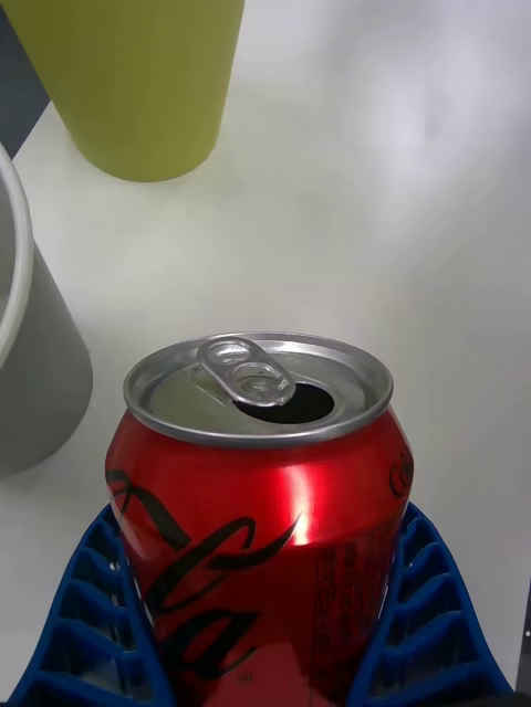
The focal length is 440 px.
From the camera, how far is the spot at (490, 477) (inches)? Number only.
16.6
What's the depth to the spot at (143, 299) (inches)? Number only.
16.1
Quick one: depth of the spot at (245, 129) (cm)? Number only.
48.0
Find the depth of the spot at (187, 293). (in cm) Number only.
41.9
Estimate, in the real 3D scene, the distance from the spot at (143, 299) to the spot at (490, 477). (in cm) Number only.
37.7
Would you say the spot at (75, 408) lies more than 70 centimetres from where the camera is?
No
